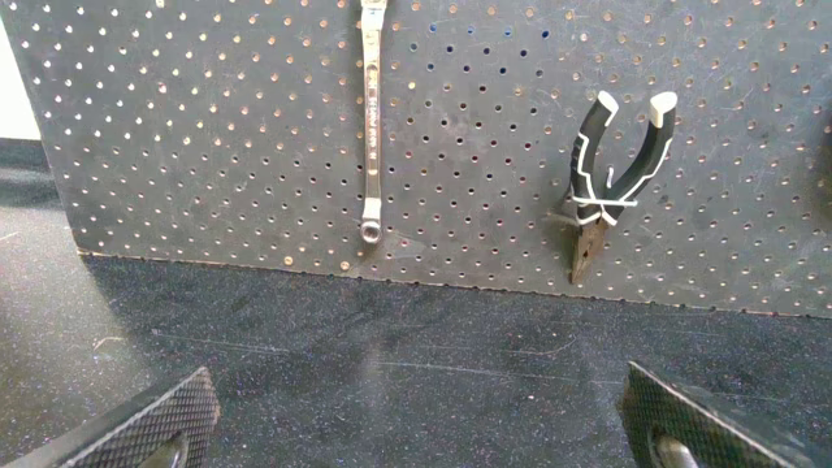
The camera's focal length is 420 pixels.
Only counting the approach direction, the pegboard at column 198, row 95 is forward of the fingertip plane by 26.3 cm.
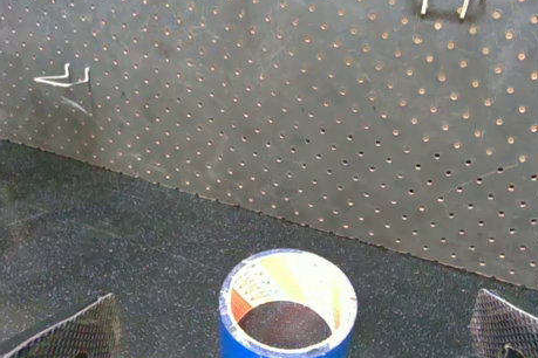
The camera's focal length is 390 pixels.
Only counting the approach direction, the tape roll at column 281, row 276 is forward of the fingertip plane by 14.9 cm.
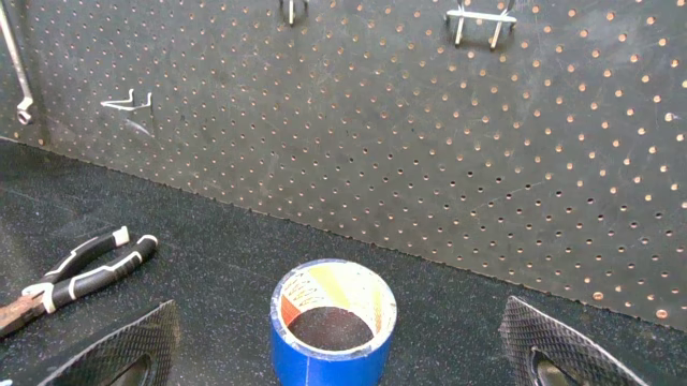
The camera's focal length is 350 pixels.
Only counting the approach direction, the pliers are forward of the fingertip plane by 13.6 cm.
